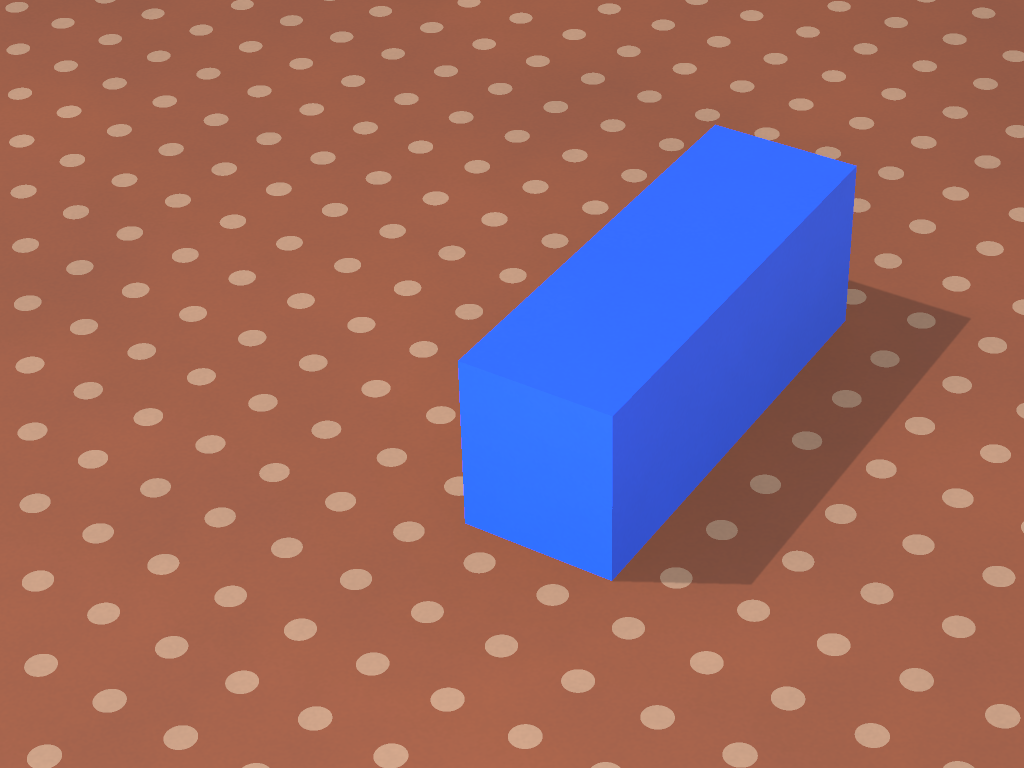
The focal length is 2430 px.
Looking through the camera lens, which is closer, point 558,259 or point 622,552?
point 622,552

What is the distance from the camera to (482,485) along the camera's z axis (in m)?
0.426

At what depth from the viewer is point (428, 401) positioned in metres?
0.464

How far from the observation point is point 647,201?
0.452 m

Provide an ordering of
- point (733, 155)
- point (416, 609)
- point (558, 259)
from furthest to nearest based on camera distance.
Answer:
point (558, 259) → point (733, 155) → point (416, 609)

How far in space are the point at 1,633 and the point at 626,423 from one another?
11.2 centimetres

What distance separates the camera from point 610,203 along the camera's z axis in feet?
1.704

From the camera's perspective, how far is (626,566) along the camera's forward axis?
0.424 metres

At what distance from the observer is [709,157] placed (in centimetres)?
46.5

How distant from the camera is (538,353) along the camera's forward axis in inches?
16.31

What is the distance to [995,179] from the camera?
1.718 ft

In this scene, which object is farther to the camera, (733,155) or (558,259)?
(558,259)

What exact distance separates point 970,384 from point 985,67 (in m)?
0.125

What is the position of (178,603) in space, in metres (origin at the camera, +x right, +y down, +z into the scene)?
(-0.058, 0.038, 0.419)

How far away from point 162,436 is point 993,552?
0.155 meters

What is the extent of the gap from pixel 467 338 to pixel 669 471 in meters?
0.068

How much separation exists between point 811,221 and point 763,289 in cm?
1.9

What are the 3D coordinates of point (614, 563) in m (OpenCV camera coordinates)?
(0.018, 0.031, 0.419)

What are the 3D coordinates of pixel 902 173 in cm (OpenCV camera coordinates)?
(8.5, -4.6, 52.6)

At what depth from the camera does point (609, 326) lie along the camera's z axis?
1.379 ft

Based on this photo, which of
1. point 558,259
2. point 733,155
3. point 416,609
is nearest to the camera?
point 416,609

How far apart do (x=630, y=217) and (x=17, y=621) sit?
0.132 meters
